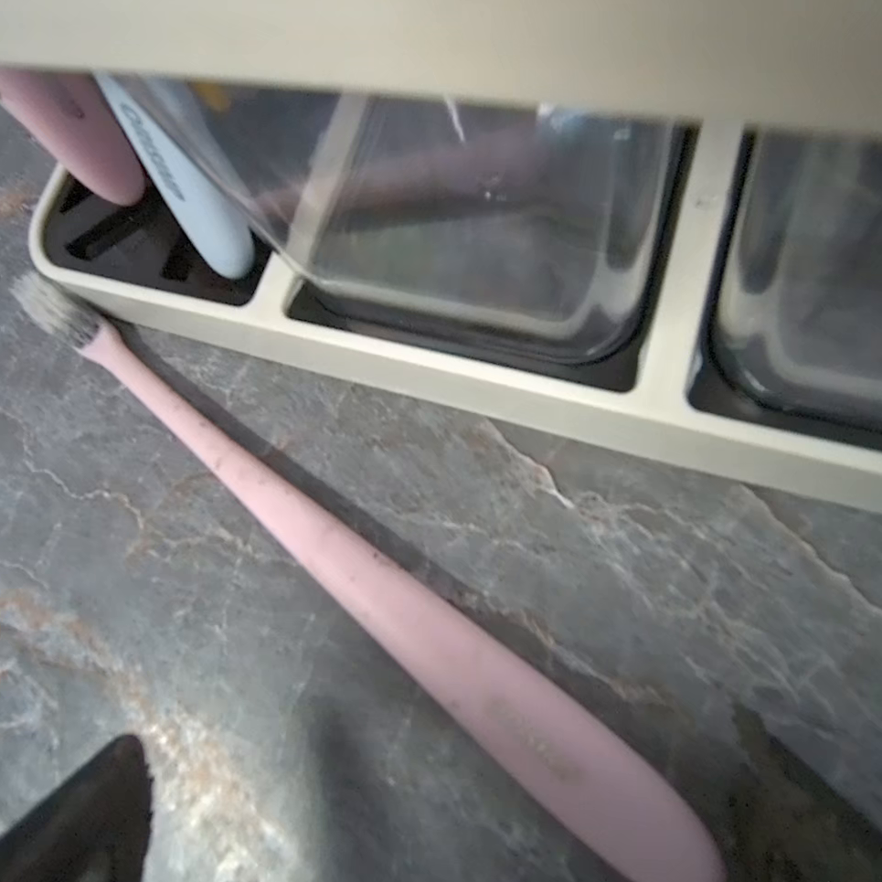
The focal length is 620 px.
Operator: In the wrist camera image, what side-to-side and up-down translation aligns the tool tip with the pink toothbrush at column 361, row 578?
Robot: left: 0.015 m / up: 0.012 m
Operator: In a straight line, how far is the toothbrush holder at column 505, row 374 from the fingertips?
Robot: 0.061 m
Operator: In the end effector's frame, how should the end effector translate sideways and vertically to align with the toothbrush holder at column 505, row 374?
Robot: right: 0.011 m / up: 0.049 m
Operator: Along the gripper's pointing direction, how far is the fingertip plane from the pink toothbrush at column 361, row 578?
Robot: 0.030 m
